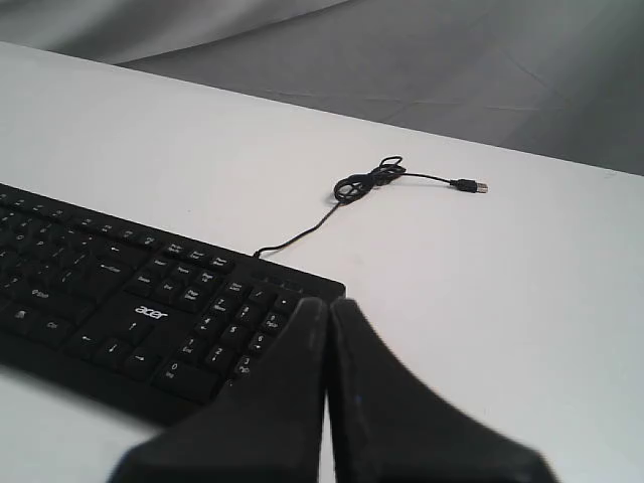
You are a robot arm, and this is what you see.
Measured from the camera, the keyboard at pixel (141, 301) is 13.2 inches away.
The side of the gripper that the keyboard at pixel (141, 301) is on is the left.
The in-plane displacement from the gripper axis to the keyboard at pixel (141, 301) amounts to 4.7 inches to the left and 3.7 inches down.
